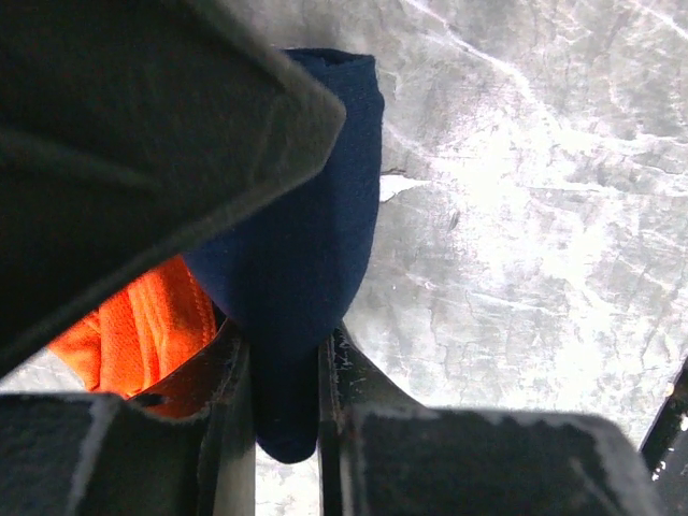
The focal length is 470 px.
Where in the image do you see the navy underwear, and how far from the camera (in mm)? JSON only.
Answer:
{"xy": [312, 247], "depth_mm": 103}

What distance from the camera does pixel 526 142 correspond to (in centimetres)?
13.3

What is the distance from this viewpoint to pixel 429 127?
5.12 inches

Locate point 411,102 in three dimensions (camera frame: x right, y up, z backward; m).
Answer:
(0.018, 0.042, -0.127)

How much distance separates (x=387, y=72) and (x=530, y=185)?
2.09 inches

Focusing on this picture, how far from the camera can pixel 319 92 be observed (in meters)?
0.073

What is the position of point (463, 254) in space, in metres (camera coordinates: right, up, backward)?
(0.037, 0.001, -0.148)

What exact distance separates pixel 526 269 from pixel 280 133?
0.108 m

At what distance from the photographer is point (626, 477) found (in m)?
0.033

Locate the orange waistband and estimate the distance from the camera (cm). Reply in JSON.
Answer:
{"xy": [142, 337], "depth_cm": 13.8}

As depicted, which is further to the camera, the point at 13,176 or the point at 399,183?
the point at 399,183

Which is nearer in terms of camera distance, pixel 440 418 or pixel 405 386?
pixel 440 418

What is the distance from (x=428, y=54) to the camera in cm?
12.2

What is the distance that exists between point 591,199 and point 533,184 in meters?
0.019

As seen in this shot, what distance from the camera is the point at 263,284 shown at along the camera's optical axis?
103mm

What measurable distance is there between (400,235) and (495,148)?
1.43 inches

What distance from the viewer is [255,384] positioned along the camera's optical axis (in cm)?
8.2

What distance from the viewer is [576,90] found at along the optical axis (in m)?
0.127
